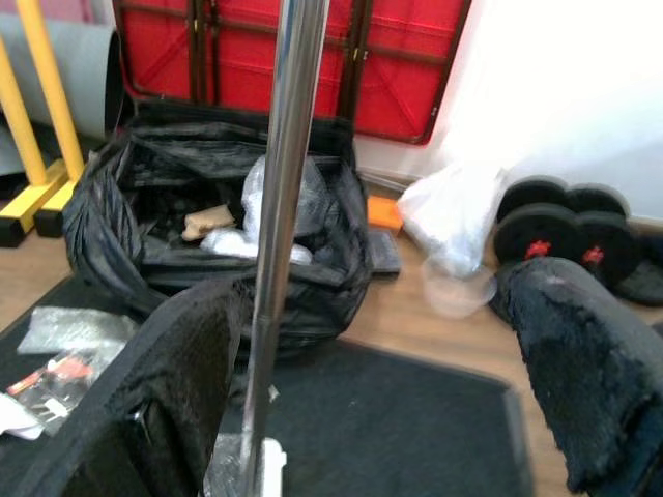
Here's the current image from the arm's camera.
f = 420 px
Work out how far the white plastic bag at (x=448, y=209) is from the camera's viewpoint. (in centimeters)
101.6
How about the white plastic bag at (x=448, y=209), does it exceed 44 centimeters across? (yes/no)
no
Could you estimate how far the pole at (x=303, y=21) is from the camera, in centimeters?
12.5
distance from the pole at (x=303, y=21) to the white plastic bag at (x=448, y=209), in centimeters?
93.8
